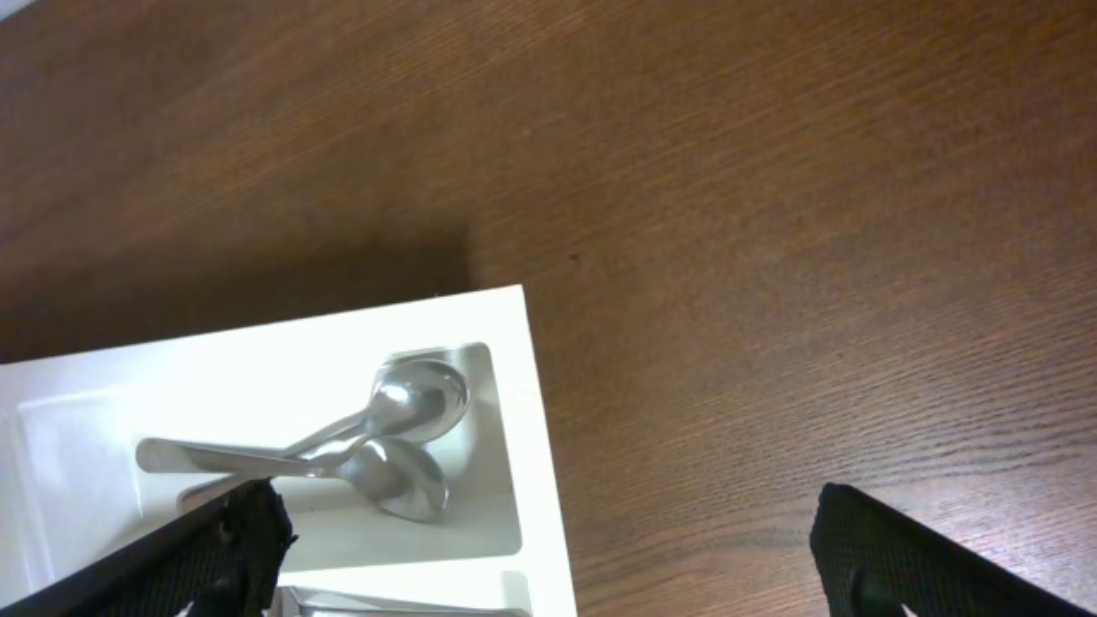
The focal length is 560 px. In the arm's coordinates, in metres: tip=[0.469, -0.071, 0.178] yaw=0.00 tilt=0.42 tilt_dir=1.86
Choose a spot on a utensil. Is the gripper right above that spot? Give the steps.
Utensil: pixel (417, 408)
Going straight down, the gripper lands at: (593, 367)
Gap right in the image ≈ -0.085 m
Gap up in the image ≈ -0.019 m
Image right, in the arm's axes = (cos(yaw), sin(yaw)) = (cos(0.00), sin(0.00)) = (1.000, 0.000)
Image up, in the arm's axes = (-sin(yaw), cos(yaw)) = (0.000, 1.000)
Move = gap right × image right + gap up × image up = -0.085 × (1.000, 0.000) + (-0.019) × (0.000, 1.000) = (-0.085, -0.019) m
Goal = tip + move = (0.469, -0.071) + (-0.085, -0.019) = (0.384, -0.090) m
Length of the move = √((-0.085)² + (-0.019)²) = 0.087 m
Lined up (within 0.02 m)? 0.087 ≥ 0.02, so no
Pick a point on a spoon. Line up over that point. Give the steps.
Spoon: pixel (395, 473)
Going straight down, the gripper lands at: (593, 367)
Gap right in the image ≈ -0.097 m
Gap up in the image ≈ -0.052 m
Image right, in the arm's axes = (cos(yaw), sin(yaw)) = (cos(0.00), sin(0.00)) = (1.000, 0.000)
Image up, in the arm's axes = (-sin(yaw), cos(yaw)) = (0.000, 1.000)
Move = gap right × image right + gap up × image up = -0.097 × (1.000, 0.000) + (-0.052) × (0.000, 1.000) = (-0.097, -0.052) m
Goal = tip + move = (0.469, -0.071) + (-0.097, -0.052) = (0.372, -0.123) m
Length of the move = √((-0.097)² + (-0.052)²) = 0.110 m
Lined up to begin with (within 0.02 m)? 0.110 ≥ 0.02, so no
